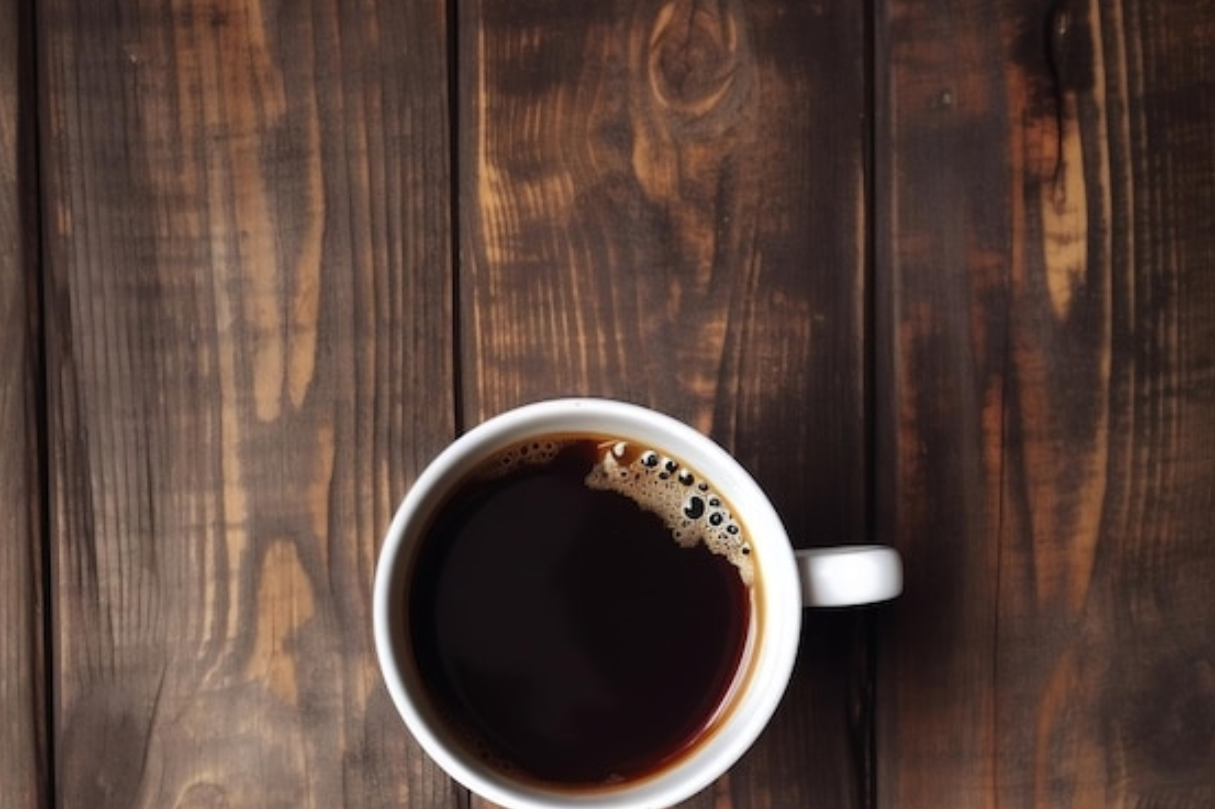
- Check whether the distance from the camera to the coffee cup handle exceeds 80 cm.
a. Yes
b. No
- b. No
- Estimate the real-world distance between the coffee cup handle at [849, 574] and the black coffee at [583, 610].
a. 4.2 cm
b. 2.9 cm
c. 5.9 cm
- c. 5.9 cm
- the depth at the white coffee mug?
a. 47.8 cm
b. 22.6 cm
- a. 47.8 cm
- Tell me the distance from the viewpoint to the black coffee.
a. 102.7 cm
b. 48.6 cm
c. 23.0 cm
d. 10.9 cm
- b. 48.6 cm
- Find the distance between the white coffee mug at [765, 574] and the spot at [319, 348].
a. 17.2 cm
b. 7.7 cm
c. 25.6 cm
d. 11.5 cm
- d. 11.5 cm
